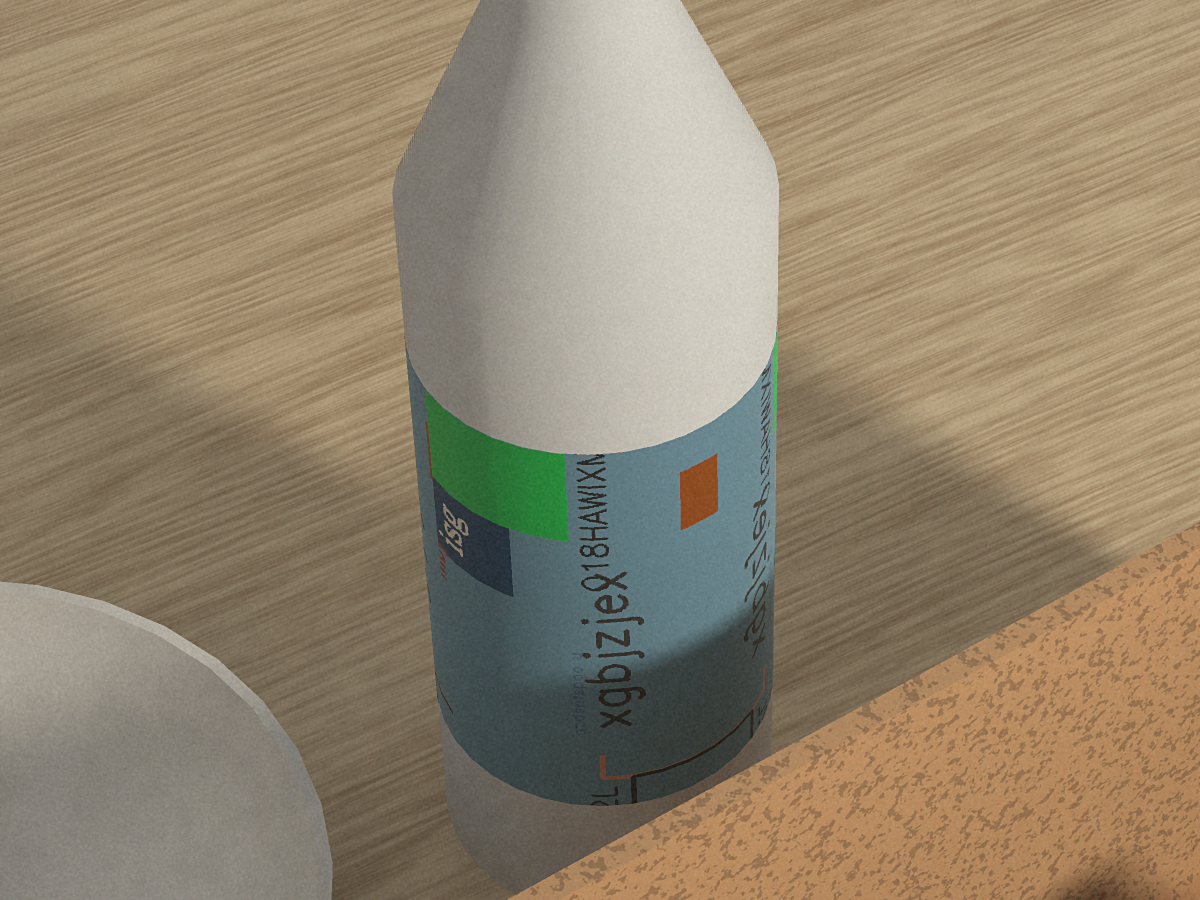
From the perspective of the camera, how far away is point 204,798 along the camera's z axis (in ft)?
2.642

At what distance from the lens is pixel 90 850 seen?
0.814m

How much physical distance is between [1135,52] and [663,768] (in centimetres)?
33.3

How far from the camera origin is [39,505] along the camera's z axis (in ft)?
2.954

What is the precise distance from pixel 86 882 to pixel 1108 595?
250 mm

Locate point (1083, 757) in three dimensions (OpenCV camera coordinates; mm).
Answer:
(101, 64, 743)

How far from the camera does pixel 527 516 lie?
0.714 metres

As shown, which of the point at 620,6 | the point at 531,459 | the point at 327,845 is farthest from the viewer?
the point at 327,845

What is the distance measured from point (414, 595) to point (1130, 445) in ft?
0.612

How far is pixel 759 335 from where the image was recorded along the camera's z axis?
70.4cm

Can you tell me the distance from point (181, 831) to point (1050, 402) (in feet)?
0.844

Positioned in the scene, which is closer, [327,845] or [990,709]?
[990,709]

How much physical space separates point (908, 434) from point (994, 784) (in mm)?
196

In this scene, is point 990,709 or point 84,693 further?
point 84,693

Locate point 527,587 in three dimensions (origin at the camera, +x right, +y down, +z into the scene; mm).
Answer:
(-15, 28, 730)

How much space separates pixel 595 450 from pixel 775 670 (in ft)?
0.564

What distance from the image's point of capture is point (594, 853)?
2.190 ft

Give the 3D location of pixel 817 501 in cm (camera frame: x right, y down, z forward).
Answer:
(5.5, 1.3, 89.4)

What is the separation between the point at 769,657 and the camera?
785mm

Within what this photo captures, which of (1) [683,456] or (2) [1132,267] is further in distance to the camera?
(2) [1132,267]

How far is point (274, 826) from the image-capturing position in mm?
787

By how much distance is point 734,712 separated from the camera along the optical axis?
775 mm

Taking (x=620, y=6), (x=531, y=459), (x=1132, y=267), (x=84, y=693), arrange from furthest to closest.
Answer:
(x=1132, y=267) > (x=84, y=693) > (x=531, y=459) > (x=620, y=6)
